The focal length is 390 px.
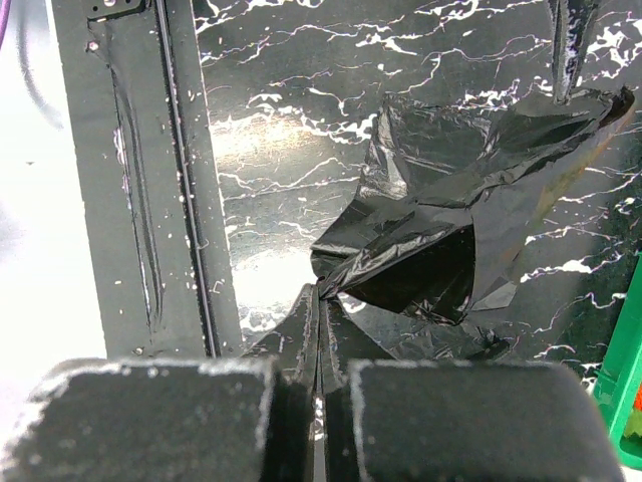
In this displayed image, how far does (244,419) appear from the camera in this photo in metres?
0.03

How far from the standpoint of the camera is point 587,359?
0.40 m

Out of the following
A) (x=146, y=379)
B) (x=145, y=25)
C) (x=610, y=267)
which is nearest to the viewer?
(x=146, y=379)

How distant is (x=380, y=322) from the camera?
419 millimetres

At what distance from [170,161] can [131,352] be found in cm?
22.1

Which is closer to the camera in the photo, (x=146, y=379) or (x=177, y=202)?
(x=146, y=379)

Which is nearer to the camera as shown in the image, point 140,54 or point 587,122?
point 587,122

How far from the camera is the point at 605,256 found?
39.5 cm

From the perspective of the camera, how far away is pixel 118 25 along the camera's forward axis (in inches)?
17.48

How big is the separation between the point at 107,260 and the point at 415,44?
0.41 meters

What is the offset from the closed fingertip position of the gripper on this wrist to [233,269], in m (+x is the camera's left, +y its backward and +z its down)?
(0.100, -0.286, 0.008)

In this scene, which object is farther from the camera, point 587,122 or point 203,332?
point 203,332

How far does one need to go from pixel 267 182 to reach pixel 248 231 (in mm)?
58

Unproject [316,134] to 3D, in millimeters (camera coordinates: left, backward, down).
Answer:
(9, -425, -120)

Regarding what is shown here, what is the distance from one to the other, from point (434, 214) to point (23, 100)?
54.1cm

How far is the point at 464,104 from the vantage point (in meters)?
0.41

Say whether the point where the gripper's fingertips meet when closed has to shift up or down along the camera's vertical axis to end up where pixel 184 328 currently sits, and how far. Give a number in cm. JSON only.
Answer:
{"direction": "down", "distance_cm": 7.4}

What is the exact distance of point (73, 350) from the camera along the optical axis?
0.45 m

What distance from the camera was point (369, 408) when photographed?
0.04 m

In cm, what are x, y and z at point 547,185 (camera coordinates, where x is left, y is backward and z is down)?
(-6.8, -11.9, -1.8)

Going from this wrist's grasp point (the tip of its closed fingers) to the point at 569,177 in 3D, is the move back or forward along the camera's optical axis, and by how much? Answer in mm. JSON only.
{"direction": "back", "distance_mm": 24}

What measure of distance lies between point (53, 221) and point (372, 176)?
14.67 inches

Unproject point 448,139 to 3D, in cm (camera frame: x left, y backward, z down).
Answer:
(-13.0, -41.0, -11.1)

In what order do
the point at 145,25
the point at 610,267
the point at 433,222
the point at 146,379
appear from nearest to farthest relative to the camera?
the point at 146,379 < the point at 433,222 < the point at 610,267 < the point at 145,25

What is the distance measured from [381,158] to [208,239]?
0.21m

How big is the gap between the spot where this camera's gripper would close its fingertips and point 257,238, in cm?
29.4

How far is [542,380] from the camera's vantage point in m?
0.03
